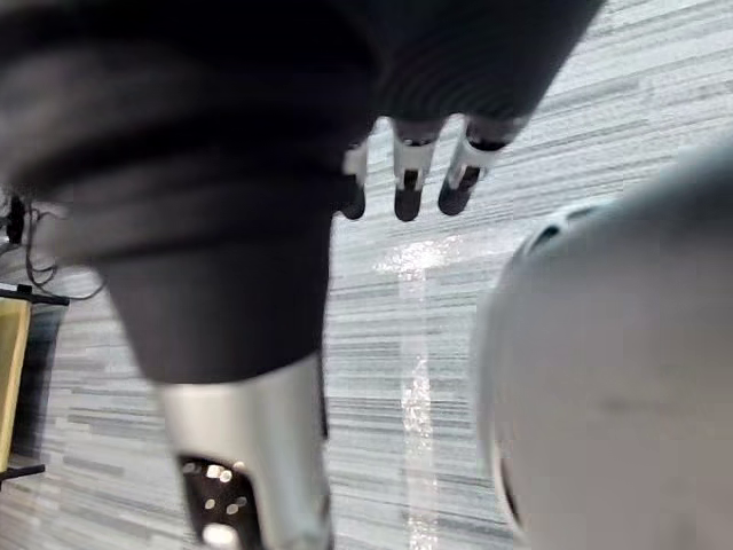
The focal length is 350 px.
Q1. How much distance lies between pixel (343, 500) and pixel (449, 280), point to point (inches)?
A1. About 16.2 in.

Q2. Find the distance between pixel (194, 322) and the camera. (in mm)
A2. Close to 52 mm.

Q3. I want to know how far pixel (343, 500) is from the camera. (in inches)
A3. Somewhere near 22.8 in.

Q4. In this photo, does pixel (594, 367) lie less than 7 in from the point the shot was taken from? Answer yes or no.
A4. Yes.

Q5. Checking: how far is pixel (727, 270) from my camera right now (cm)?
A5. I'd estimate 9.8 cm.

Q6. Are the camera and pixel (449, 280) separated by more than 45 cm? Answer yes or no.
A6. Yes.

